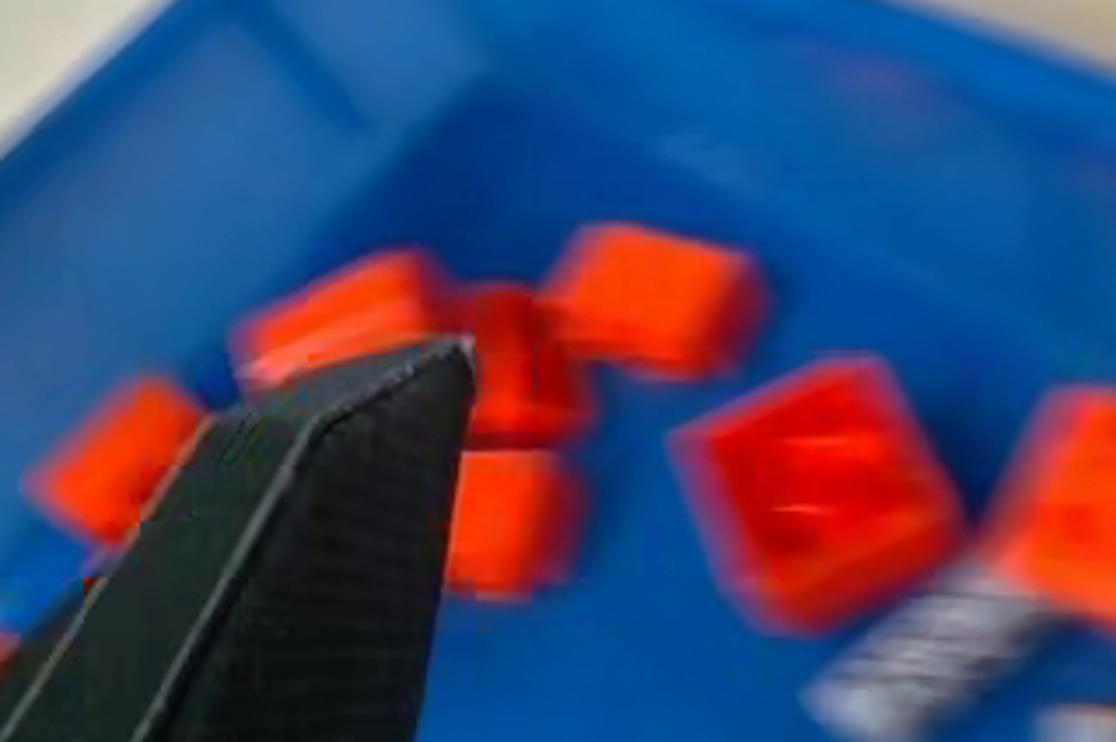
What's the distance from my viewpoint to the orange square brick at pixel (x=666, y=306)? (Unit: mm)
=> About 243 mm
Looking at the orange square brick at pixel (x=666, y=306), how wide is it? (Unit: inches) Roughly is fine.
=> About 1 in
